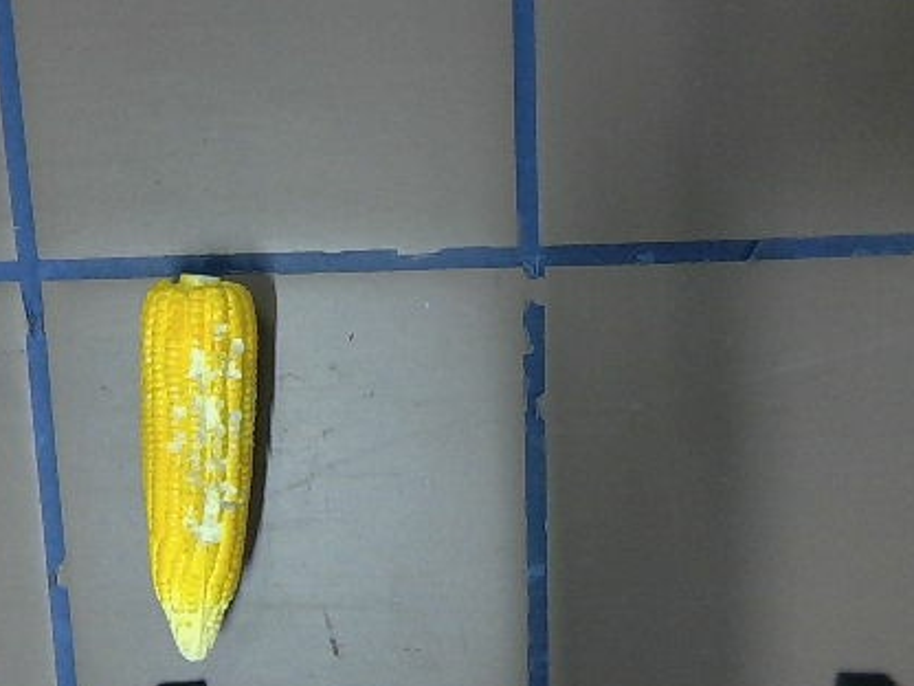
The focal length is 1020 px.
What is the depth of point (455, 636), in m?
0.51
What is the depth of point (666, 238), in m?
0.47
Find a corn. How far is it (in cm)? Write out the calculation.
Location: (196, 322)
Edges: (198, 278), (198, 658)
Apparent size = 658 - 278 = 380 px
True size ≈ 18.0 cm
Distance = focal length * true size / apparent size = 1020 * 18.0 / 380 = 48.3 cm
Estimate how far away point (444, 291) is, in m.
0.48
